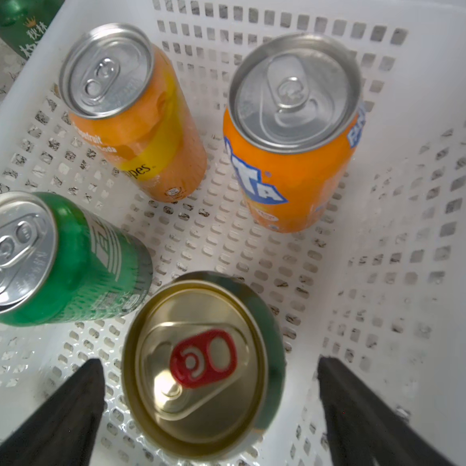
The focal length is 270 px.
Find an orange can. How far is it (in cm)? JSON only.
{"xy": [120, 91], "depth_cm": 13.2}
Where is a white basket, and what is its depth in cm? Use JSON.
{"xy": [386, 289], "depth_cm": 14.7}
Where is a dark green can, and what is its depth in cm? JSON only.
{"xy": [46, 265], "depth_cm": 12.1}
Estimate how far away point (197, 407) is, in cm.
9.2
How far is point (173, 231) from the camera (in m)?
0.234
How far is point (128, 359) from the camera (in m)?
0.103
